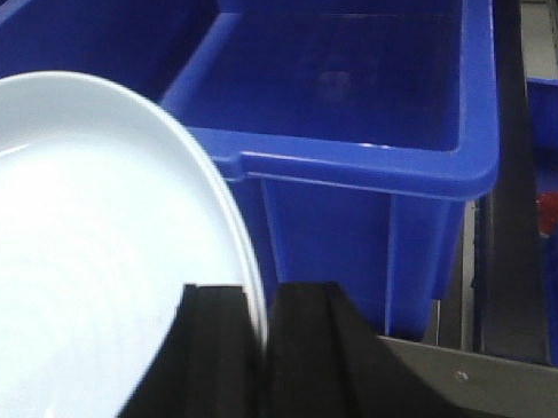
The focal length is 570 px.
what depth is the spot at (x=55, y=44) at
A. 207.3 cm
B. 46.6 cm
C. 98.3 cm
D. 22.1 cm
-> B.
If I drew a straight line from the plate @ (x=41, y=281) to the spot at (x=124, y=140), how long would it be?
A. 4.8 cm
B. 2.3 cm
-> A.
How far away from the viewer does the plate @ (x=41, y=281) sit?
A. 5.1 cm
B. 16.2 cm
C. 7.5 cm
D. 11.0 cm
-> B.
How far is the spot at (x=189, y=368) from the spot at (x=517, y=119)?
A. 102.6 cm
B. 47.9 cm
-> B.
What's the range from the camera to the spot at (x=189, y=368)?
A. 9.1 cm
B. 26.1 cm
C. 18.3 cm
D. 12.9 cm
-> A.
Measured from the camera, is the spot at (x=450, y=361) farther than the spot at (x=211, y=4)?
A. Yes
B. No
-> B.
